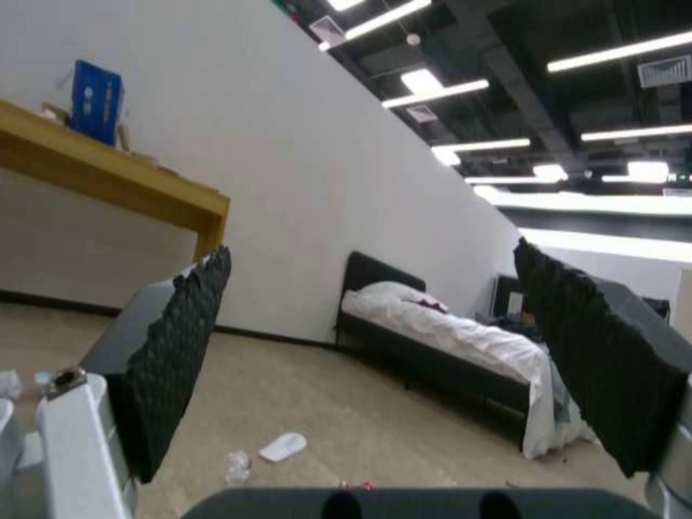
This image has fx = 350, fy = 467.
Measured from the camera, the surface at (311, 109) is 3.25 m away.
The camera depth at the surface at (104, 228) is 2.29 m.
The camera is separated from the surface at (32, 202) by 2.04 m.
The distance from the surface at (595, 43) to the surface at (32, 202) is 6.21 m.
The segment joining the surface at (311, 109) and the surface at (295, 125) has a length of 0.21 m.
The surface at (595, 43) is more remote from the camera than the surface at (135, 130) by 2.45 m.
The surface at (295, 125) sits 3.15 m from the camera.
